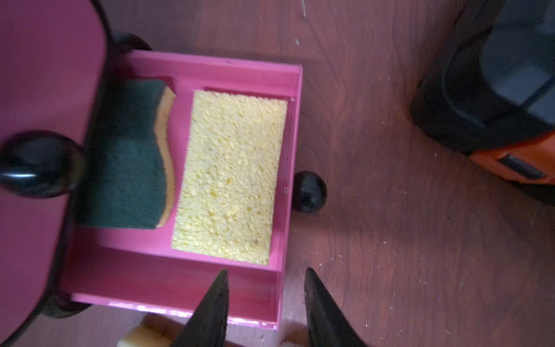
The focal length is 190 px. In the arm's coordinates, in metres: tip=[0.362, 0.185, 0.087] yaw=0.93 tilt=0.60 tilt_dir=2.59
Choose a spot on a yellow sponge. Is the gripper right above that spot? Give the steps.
Yellow sponge: at (222, 227)
Where the gripper would land: (273, 249)
Offset right in the picture ≈ -0.041 m
Offset up in the picture ≈ 0.016 m
Picture right, in the arm's axes = (cos(yaw), sin(yaw)) = (cos(0.93), sin(0.93)) = (0.598, 0.802)
Picture up, in the arm's axes = (-sin(yaw), cos(yaw)) = (-0.802, 0.598)
Move = offset right · picture right + offset up · picture up = -0.041 · (0.598, 0.802) + 0.016 · (-0.802, 0.598) = (-0.037, -0.023) m
New position = tip + move = (0.362, 0.185) + (-0.037, -0.023) = (0.325, 0.162) m
Length of the move = √((-0.037)² + (-0.023)²) = 0.044 m
Lined up (within 0.02 m)? 0.044 ≥ 0.02, so no
